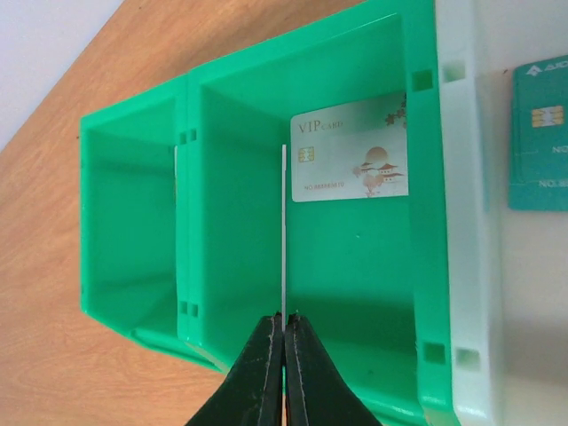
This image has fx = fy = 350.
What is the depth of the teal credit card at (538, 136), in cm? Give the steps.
Actual size ≈ 6.6 cm
Endpoints: (538, 62), (538, 209)
Size in the image = 209 - 62 = 147 px
Distance from the camera = focal length · actual size / size in the image = 350 · 6.6 / 147 = 15.7 cm
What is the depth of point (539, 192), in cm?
15.4
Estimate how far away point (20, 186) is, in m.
0.526
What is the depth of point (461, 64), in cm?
10.7
